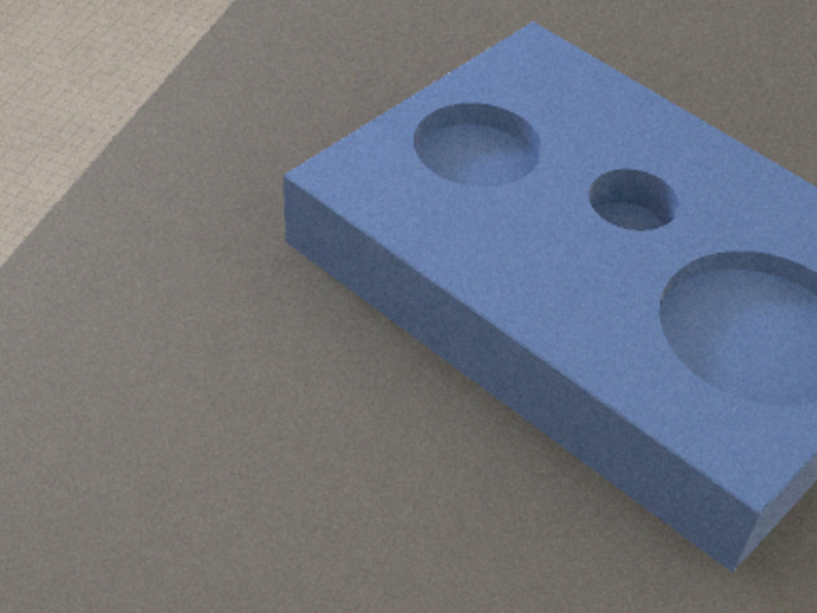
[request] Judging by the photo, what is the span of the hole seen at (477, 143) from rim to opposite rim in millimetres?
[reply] 35
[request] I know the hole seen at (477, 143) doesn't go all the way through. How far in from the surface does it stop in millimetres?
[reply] 8
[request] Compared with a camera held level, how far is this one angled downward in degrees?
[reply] 47
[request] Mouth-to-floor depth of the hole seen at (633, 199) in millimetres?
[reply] 12
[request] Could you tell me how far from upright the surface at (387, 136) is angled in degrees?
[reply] 90
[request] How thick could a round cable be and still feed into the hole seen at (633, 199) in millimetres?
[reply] 24
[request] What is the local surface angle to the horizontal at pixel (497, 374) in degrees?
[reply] 90
